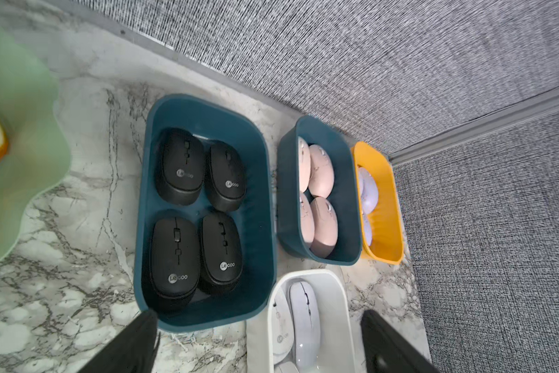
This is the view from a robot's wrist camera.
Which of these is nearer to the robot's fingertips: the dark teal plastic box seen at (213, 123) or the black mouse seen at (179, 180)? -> the black mouse
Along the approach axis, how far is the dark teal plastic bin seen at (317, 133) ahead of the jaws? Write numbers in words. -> fifteen inches
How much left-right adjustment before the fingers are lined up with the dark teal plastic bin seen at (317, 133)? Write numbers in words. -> right by five inches
